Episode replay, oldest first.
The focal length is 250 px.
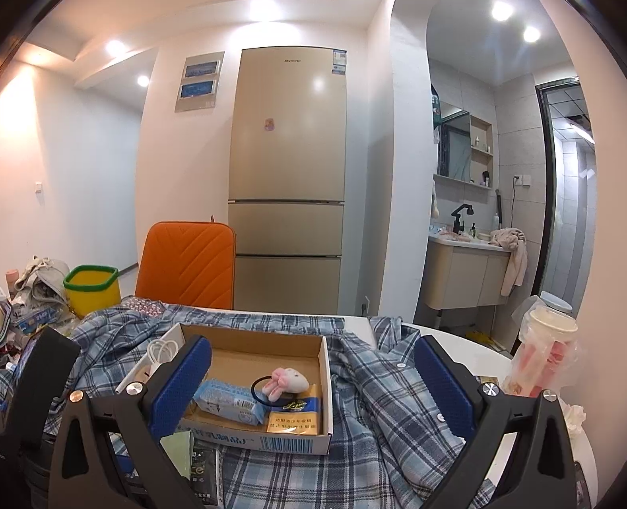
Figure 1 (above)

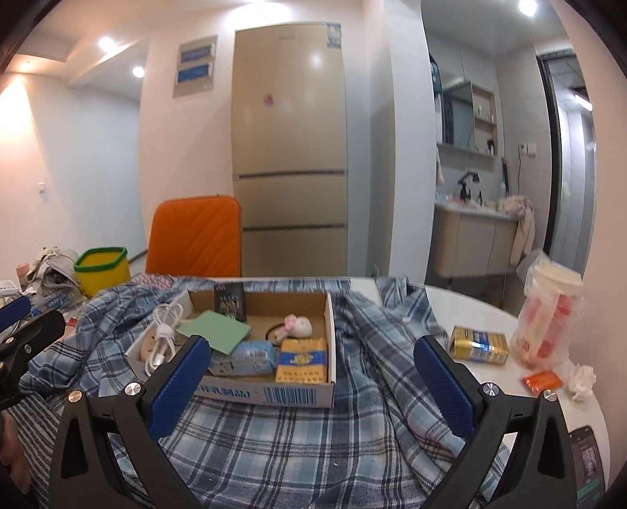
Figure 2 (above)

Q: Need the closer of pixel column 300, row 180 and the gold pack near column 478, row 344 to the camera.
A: The gold pack near column 478, row 344
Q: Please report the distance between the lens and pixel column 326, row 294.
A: 36.6 centimetres
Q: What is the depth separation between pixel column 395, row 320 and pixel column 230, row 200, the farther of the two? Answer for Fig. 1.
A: 57.7 centimetres
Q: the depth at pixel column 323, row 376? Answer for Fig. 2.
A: 22.4 centimetres
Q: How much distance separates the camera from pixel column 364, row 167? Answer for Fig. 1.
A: 155.2 centimetres
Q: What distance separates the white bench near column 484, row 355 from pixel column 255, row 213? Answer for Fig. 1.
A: 97.9 centimetres
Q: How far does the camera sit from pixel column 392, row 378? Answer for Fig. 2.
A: 21.3 centimetres
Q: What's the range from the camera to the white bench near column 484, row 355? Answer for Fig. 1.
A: 34.4 centimetres
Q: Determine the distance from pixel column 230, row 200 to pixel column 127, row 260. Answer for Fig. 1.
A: 283.1 centimetres
